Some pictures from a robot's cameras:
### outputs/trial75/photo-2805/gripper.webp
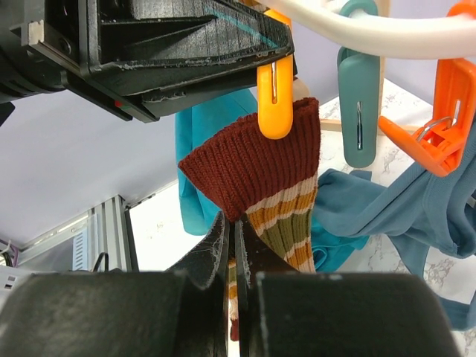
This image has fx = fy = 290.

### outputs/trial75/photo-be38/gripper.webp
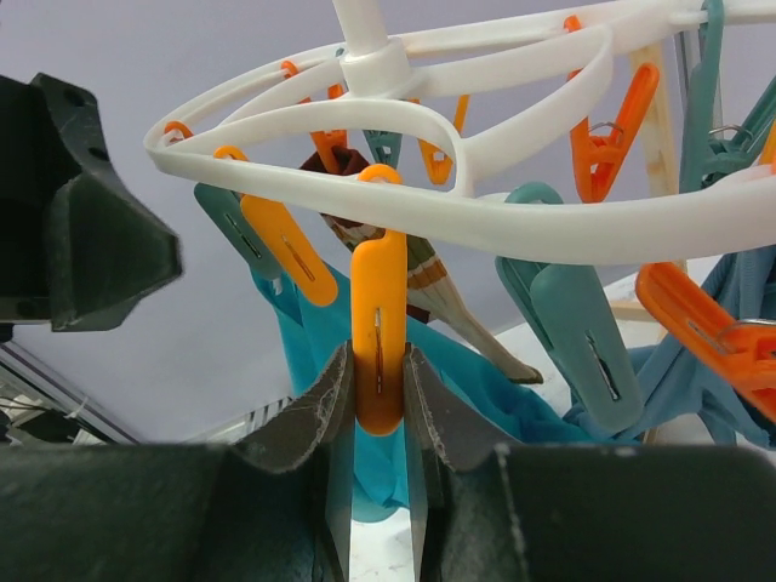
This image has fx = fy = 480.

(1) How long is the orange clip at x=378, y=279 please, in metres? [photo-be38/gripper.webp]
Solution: 0.054 m
